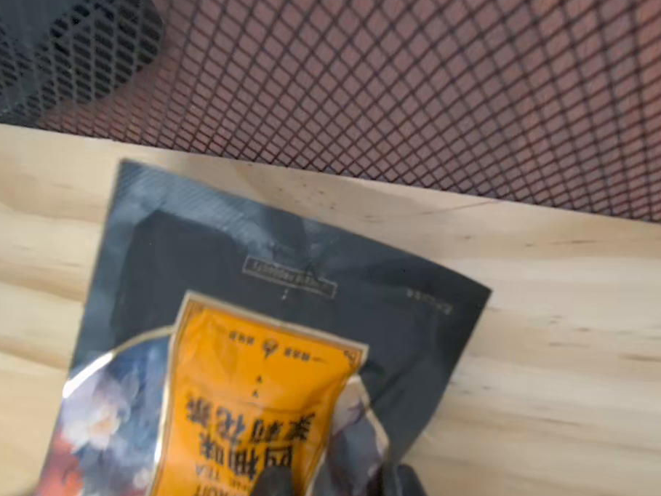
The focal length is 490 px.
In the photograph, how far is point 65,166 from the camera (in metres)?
0.12

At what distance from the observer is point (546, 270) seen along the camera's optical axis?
0.11 meters

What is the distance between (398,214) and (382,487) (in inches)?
2.14

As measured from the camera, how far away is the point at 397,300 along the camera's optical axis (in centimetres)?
10.3

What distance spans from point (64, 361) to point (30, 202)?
0.04 m

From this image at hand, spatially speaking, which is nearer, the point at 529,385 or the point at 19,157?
the point at 529,385

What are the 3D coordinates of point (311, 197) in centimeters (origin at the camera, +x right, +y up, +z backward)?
(-0.4, 1.1, -11.4)

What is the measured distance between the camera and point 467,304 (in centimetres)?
10.5

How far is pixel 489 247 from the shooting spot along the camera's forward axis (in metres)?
0.11

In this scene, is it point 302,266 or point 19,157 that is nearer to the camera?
point 302,266

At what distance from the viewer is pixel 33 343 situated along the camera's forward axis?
0.376 ft

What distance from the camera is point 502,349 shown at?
10.4 cm

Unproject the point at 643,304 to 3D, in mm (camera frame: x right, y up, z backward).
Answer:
(67, -11, -103)

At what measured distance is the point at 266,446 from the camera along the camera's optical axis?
8.4cm

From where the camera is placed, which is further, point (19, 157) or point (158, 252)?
point (19, 157)

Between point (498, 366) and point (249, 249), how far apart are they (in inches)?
2.25

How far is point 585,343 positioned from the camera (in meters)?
0.10

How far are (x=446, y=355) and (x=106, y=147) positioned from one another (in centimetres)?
9.5

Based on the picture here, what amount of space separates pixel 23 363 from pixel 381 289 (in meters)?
0.08

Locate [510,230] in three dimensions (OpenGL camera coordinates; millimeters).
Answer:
(41, 4, -109)
